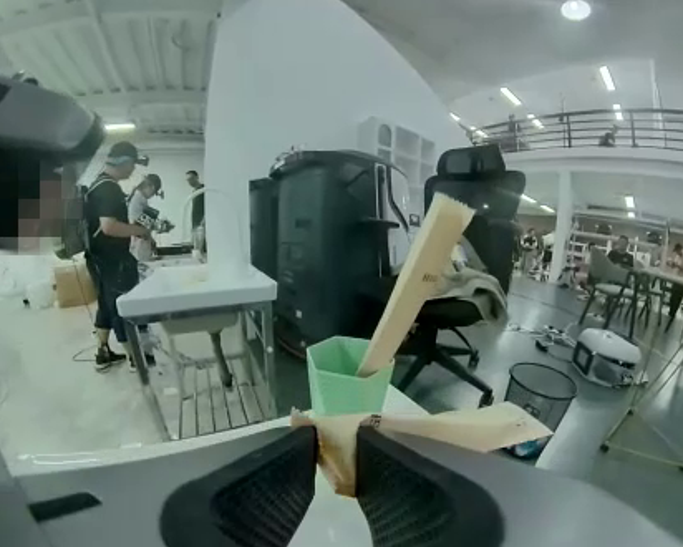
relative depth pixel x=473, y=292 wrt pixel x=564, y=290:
-10 feet.
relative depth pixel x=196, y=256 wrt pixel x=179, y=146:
-7 feet.
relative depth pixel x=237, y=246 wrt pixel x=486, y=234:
1 foot.
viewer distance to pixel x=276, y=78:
7 feet.
